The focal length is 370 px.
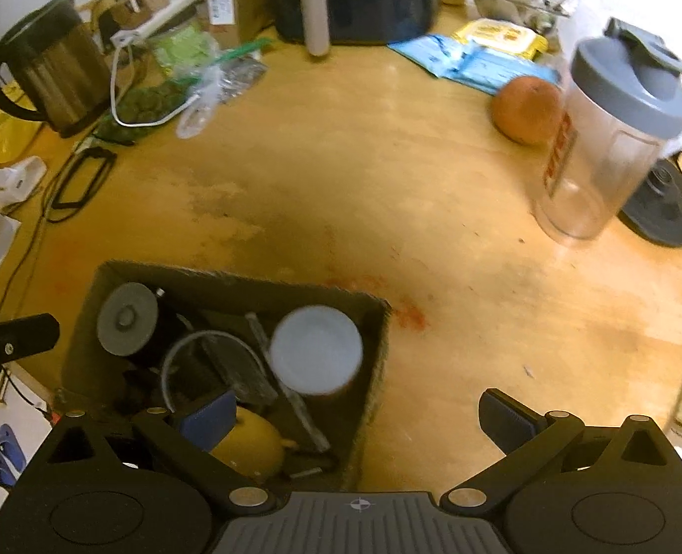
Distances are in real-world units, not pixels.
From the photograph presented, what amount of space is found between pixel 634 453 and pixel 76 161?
0.685 metres

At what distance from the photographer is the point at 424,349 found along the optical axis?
10.62 inches

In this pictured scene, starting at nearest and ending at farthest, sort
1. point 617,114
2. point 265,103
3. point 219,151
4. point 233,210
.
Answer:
point 617,114 → point 233,210 → point 219,151 → point 265,103

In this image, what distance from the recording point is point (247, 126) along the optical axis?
0.426 meters

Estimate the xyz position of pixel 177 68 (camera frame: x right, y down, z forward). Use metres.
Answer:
(-0.262, -0.334, 0.485)

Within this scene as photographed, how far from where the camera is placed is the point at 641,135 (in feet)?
0.534

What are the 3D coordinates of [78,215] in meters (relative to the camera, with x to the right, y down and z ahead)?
(-0.354, -0.089, 0.408)

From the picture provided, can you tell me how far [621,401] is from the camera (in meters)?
0.223

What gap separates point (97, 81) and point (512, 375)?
2.526 ft

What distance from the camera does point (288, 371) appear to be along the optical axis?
0.209 metres

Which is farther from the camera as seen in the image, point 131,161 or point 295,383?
point 131,161

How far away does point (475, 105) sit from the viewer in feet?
1.302

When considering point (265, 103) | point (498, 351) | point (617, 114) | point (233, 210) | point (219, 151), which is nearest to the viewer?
point (617, 114)

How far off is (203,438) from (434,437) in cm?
18.7

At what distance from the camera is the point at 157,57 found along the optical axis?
47.6 centimetres

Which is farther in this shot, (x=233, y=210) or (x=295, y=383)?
(x=233, y=210)

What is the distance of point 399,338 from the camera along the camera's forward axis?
0.277 meters

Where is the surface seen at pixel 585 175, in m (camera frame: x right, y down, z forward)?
(0.178, -0.078, 0.224)

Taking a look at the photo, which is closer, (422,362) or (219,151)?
(422,362)

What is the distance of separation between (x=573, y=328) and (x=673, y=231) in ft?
0.582

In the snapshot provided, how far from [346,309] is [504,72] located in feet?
1.188

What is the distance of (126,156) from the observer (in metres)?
0.446

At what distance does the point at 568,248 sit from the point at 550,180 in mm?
68
